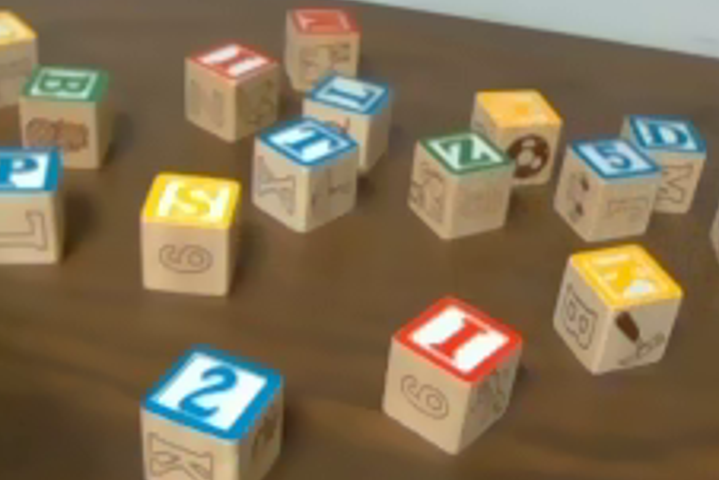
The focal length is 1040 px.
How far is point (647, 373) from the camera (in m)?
0.36
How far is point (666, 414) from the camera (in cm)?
34.6
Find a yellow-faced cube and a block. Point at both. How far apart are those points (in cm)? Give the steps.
Yellow-faced cube: at (195, 201), depth ≈ 35.4 cm
Block: at (217, 402), depth ≈ 28.0 cm
Offset across the image ≈ 6.4 cm
Depth offset = 35.4 − 28.0 = 7.4 cm
Straight-line distance = √(offset across the image² + depth offset²) = √(6.4² + 7.4²) = 9.8 cm
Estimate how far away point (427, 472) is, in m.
0.31
